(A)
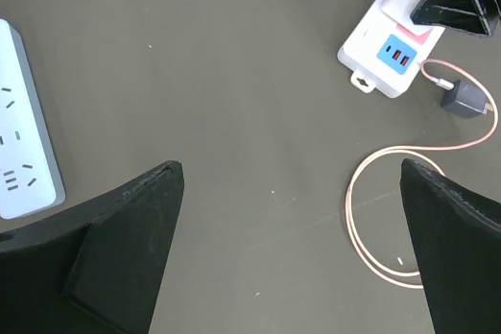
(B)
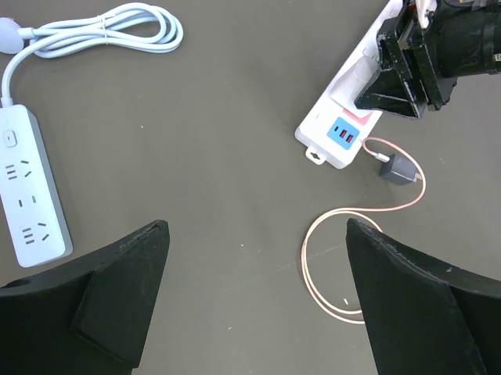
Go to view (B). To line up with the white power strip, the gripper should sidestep left.
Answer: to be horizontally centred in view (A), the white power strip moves right.
